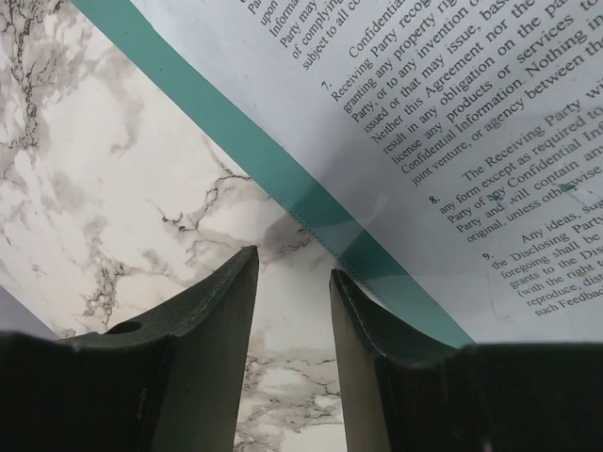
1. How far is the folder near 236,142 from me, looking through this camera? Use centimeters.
13.6 cm
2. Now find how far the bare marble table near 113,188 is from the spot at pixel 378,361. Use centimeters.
16.5 cm
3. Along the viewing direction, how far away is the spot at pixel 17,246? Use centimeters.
26.9 cm
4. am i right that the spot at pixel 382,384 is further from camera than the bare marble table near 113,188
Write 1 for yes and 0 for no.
0
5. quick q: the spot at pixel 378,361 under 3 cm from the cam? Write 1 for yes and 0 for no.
0
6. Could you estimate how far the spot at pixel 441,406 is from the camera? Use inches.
1.7 in
